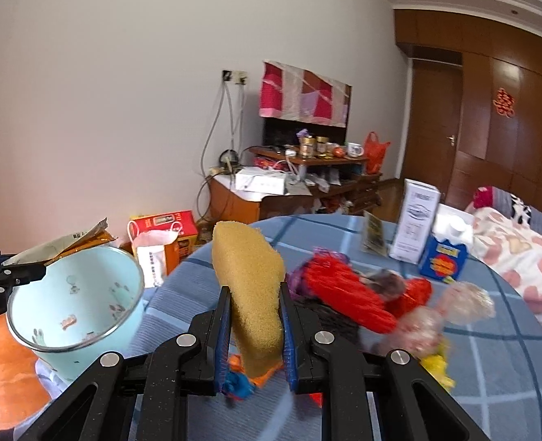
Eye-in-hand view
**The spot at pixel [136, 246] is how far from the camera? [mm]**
1009 millimetres

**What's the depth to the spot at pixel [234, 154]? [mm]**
1598 millimetres

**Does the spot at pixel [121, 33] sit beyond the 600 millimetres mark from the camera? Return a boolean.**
True

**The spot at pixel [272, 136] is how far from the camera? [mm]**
1602 millimetres

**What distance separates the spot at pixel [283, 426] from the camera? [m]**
0.145 metres

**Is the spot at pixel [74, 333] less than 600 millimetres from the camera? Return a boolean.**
True

